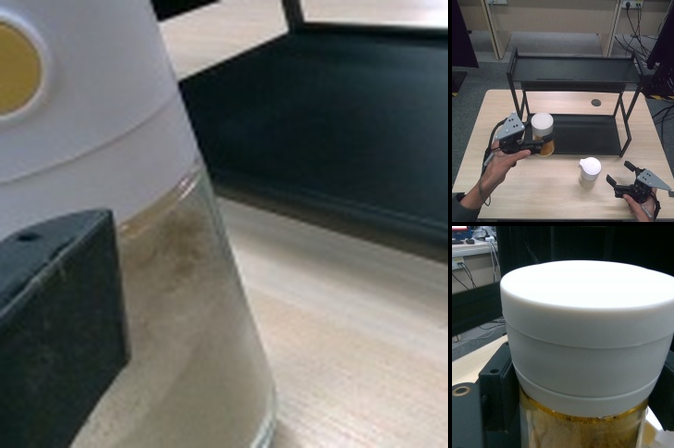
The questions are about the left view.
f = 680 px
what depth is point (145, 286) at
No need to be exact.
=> 152 millimeters
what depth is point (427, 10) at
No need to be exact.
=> 567 millimeters
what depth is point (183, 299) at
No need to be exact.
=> 158 millimeters
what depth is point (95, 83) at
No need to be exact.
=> 134 millimeters
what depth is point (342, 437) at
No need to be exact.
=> 192 millimeters
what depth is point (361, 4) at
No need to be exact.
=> 644 millimeters
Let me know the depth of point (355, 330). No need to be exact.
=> 229 millimeters
